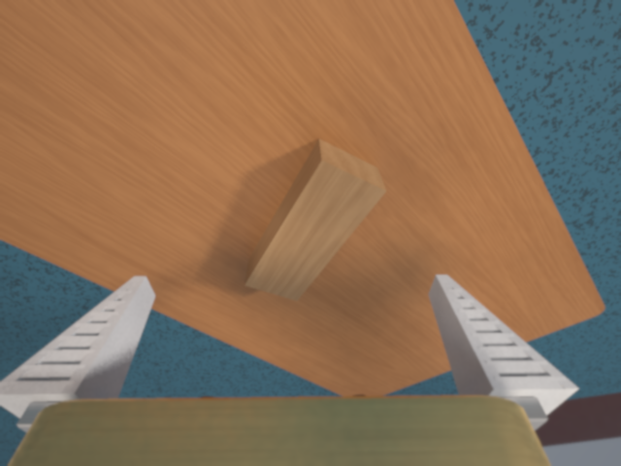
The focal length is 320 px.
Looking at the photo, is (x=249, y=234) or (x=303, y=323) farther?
(x=303, y=323)

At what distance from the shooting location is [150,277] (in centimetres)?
21.3

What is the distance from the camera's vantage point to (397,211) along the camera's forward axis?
0.18 meters

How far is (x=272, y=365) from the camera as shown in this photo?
0.978ft

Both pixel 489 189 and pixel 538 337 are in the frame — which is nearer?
pixel 489 189

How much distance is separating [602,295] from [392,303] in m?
0.16

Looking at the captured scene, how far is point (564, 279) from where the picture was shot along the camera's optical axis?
0.754 feet

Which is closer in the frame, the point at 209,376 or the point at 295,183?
the point at 295,183

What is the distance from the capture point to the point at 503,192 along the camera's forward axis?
0.18 m

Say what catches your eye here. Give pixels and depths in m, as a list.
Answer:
- block (313,220): 0.159 m

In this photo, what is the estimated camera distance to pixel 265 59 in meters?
0.13

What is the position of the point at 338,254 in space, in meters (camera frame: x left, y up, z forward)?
(-0.018, -0.014, 0.205)

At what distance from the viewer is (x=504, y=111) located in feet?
0.48

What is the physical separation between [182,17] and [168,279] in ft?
0.50

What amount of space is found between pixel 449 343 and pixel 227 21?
0.460 feet

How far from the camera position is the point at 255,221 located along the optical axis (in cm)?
18.5

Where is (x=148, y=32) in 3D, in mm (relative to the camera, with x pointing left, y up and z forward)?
(62, 76, 123)

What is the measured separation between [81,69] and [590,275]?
322 millimetres
